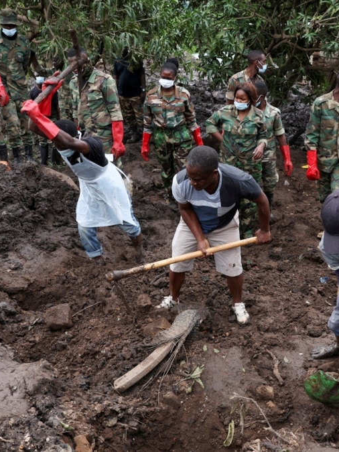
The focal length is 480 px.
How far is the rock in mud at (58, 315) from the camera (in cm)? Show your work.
Edge pixels: (44, 316), (71, 316)
Actual span ≈ 23.4 cm
Span in pixels = 71 - 44 = 27 px
Distance = focal length * actual span / span in pixels = 480 * 23.4 / 27 = 416.0 cm
